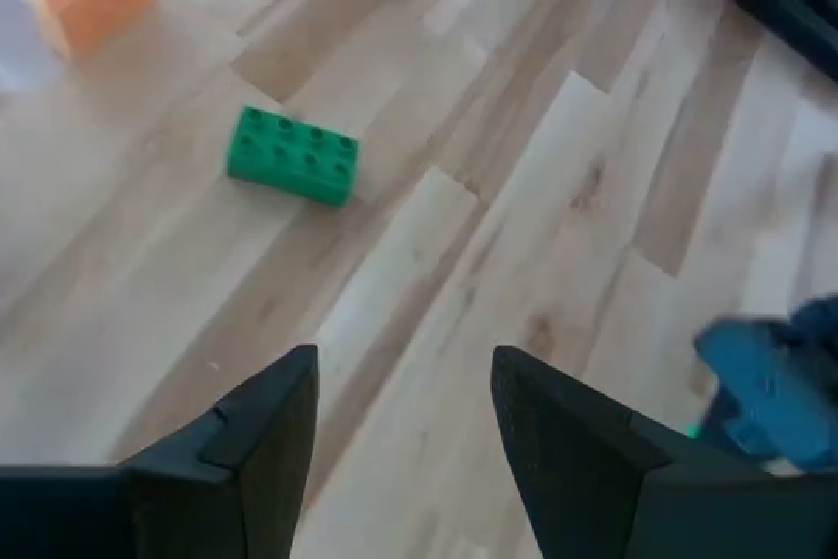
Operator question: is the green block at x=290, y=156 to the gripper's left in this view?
yes
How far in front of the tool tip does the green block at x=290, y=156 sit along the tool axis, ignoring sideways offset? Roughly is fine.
approx. 17cm
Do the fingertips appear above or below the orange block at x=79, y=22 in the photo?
below
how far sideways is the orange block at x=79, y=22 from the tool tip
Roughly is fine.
left by 15cm
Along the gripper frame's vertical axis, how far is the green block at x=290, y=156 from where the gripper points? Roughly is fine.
up by 3cm
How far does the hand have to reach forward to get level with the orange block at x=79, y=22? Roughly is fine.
approx. 17cm
